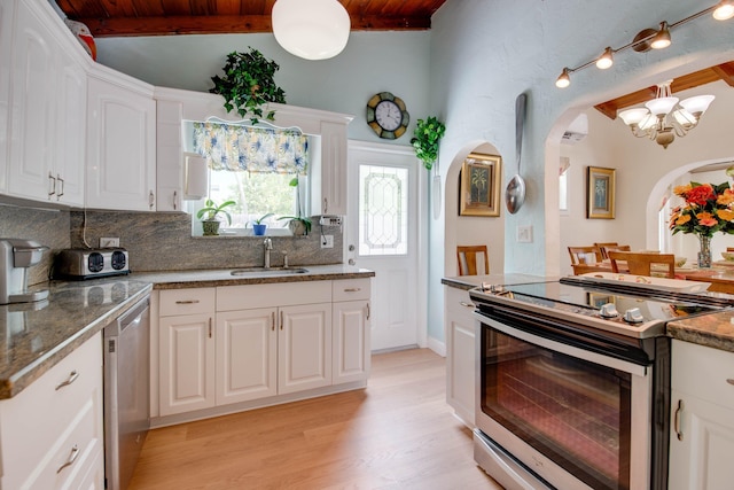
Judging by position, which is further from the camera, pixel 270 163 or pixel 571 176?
pixel 571 176

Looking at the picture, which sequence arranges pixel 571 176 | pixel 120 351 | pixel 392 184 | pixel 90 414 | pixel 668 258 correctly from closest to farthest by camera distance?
pixel 90 414 < pixel 120 351 < pixel 668 258 < pixel 392 184 < pixel 571 176

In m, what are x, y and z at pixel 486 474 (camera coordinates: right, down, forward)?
(0.60, 1.14, 1.78)

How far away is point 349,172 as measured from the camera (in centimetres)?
340

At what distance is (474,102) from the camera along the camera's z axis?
2.96 m

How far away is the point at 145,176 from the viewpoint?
2.32m

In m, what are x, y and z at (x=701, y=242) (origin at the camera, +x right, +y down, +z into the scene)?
(2.64, -0.02, 2.81)

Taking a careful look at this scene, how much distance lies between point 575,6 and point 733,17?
864 millimetres

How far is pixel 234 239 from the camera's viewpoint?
287cm

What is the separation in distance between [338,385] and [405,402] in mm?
498

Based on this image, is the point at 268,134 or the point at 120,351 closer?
the point at 120,351

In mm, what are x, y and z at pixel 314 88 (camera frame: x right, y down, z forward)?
(-465, -1390, 3182)

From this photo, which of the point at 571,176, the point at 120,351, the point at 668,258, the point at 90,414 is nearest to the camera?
the point at 90,414

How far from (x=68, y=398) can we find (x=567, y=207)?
16.6ft

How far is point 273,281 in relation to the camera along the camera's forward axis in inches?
92.9

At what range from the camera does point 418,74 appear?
3617mm

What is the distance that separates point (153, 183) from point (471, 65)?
262 centimetres

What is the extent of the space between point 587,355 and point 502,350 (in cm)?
47

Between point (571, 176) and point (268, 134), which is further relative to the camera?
point (571, 176)

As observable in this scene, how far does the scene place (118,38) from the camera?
103 inches

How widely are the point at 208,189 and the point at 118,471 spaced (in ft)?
6.36

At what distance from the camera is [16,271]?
144 centimetres

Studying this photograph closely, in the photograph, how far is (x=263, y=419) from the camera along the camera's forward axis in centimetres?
229
